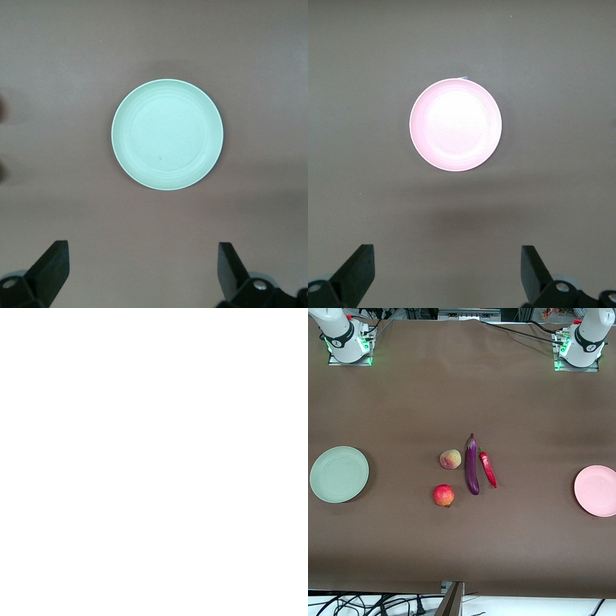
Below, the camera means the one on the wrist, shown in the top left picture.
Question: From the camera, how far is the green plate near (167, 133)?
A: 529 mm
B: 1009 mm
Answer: A

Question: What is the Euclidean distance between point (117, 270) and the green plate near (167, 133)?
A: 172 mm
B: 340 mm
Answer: B

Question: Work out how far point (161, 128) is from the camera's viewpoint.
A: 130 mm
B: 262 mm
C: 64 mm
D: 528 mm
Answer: D

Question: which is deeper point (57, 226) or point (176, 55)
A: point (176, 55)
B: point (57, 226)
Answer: B

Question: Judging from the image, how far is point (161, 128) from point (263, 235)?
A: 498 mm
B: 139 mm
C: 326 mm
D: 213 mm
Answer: C

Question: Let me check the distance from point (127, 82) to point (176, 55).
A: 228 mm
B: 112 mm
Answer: B

